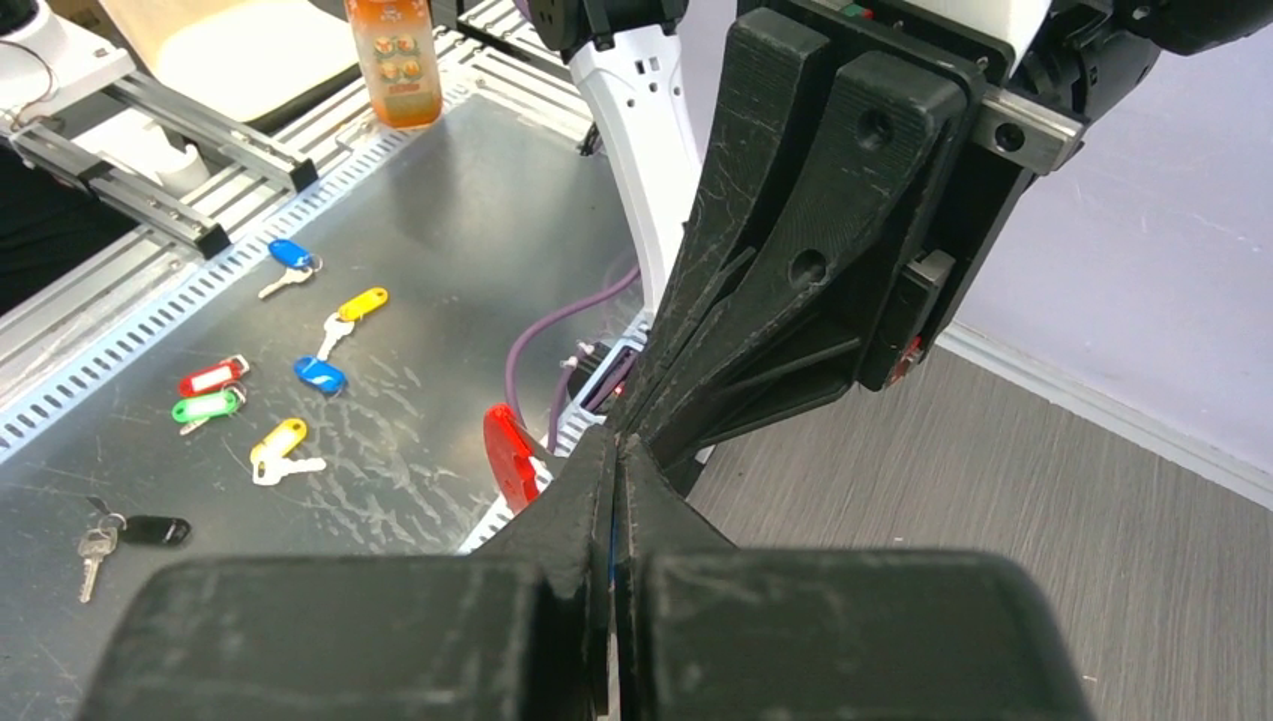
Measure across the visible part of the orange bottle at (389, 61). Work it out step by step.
Actual size ≈ 7.6 cm
Edge pixels: (361, 67), (434, 53)
Apparent size = √((434 - 361)² + (67 - 53)²) = 74 px
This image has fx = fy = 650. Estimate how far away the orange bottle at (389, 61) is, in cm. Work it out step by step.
Depth = focal length · actual size / apparent size = 650 · 7.6 / 74 = 66.8 cm
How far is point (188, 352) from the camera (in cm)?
56.3
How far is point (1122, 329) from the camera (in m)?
0.632
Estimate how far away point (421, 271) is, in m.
0.636
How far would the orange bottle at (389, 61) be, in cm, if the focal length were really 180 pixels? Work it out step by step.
Depth = focal length · actual size / apparent size = 180 · 7.6 / 74 = 18.5 cm
